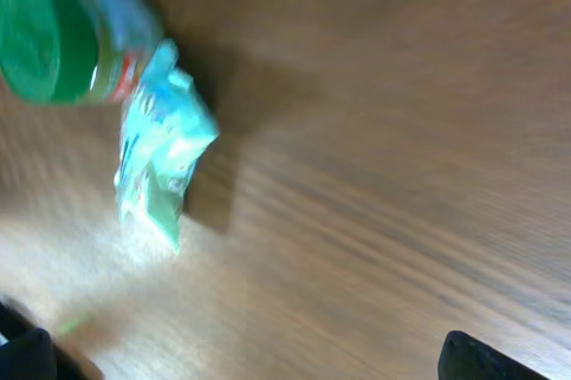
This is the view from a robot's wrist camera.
1. distance gripper fingertips→the pale green plastic packet at [168, 131]?
a) 16.5 cm b) 30.4 cm
a) 16.5 cm
